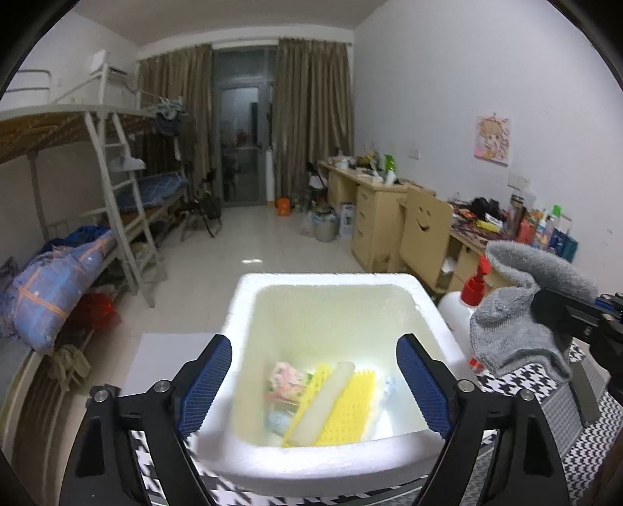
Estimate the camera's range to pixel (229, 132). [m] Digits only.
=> 2.957
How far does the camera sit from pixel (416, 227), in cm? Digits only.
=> 112.8
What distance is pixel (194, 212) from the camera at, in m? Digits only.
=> 2.797
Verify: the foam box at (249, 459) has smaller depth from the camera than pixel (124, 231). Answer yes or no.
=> Yes.
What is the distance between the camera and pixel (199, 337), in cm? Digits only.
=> 35.1
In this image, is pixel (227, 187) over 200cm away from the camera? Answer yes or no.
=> Yes.
